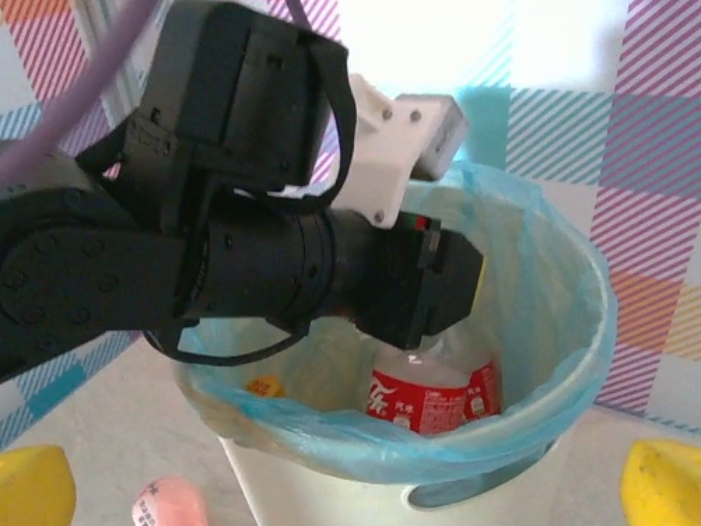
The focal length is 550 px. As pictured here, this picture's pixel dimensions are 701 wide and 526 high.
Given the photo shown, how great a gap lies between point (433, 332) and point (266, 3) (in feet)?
1.48

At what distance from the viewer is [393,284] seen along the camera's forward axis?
27.8 cm

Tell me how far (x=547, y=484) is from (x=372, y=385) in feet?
0.38

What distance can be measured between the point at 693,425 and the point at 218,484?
1.683 feet

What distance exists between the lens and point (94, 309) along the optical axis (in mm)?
175

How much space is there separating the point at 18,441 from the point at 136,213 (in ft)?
1.94

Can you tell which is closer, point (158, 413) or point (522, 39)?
point (522, 39)

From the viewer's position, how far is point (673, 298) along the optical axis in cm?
54.0

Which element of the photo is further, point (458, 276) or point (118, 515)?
point (118, 515)

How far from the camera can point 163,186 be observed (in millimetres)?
188

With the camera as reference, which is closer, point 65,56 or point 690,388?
point 690,388

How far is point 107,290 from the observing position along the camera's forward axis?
175 mm

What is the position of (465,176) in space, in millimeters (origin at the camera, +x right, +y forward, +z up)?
(88, 426, 66)

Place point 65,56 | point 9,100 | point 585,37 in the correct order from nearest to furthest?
point 585,37, point 9,100, point 65,56

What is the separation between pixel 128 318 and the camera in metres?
0.18

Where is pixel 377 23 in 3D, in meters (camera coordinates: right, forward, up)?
(0.026, 0.539, 0.235)

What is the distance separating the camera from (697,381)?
0.57 m

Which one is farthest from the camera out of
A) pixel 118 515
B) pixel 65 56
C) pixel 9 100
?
pixel 65 56

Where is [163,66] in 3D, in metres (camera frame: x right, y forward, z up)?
(-0.067, 0.195, 0.070)

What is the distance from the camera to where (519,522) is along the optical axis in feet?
0.99

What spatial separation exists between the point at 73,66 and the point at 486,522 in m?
0.70

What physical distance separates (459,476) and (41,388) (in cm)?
69.0

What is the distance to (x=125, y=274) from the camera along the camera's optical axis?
0.581 ft
